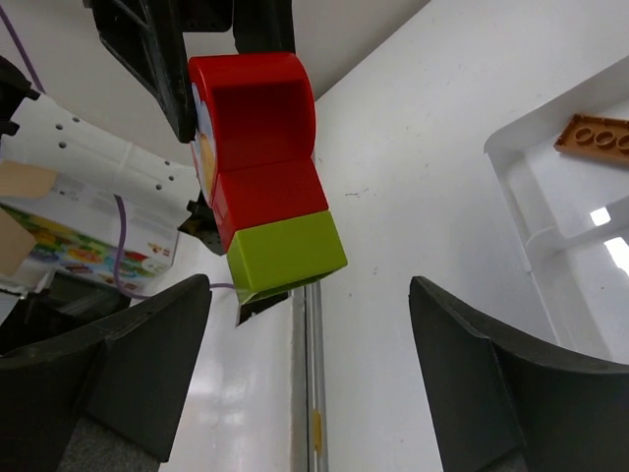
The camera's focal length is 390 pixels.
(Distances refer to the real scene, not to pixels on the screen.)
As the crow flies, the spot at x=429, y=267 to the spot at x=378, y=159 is 18.3 cm.
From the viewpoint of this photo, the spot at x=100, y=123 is 71.8 cm away.
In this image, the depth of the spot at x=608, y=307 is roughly 25.3 cm.
